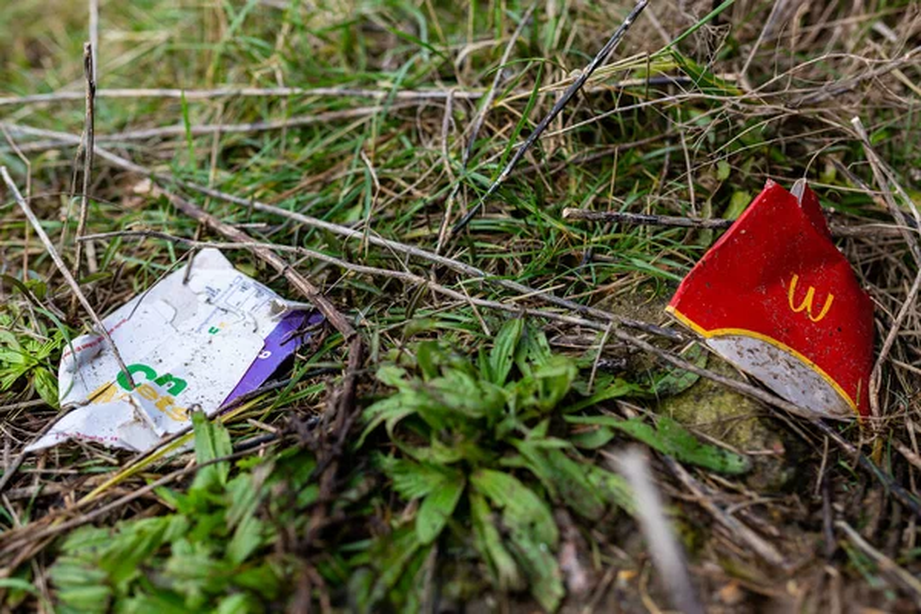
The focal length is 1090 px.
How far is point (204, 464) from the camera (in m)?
0.491
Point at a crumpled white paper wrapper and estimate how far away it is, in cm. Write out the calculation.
Location: (177, 356)
Opposite edges: (26, 448), (303, 304)
Span in pixels = √((303 - 26)² + (448 - 304)²) = 312 px
Real span ≈ 16.1 cm
Distance = focal length × real span / span in pixels = 1090 × 16.1 / 312 = 56.2 cm
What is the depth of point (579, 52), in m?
0.656
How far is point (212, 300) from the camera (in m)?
0.592
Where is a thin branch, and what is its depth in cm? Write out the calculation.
Location: (350, 267)
Opposite edges: (88, 235), (608, 327)
Span in pixels = √((608 - 88)² + (327 - 235)²) = 528 px
Real span ≈ 27.3 cm
Distance = focal length × real span / span in pixels = 1090 × 27.3 / 528 = 56.4 cm
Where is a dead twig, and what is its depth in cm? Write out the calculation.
Location: (381, 244)
Opposite edges: (54, 134), (680, 336)
Span in pixels = √((680 - 54)² + (336 - 134)²) = 658 px
Real span ≈ 34.2 cm
Distance = focal length × real span / span in pixels = 1090 × 34.2 / 658 = 56.7 cm
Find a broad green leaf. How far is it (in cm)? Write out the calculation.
Location: (673, 442)
Opposite edges: (567, 416), (748, 467)
Span in pixels = √((748 - 567)² + (467 - 416)²) = 188 px
Real span ≈ 8.5 cm
Distance = focal length × real span / span in pixels = 1090 × 8.5 / 188 = 49.3 cm
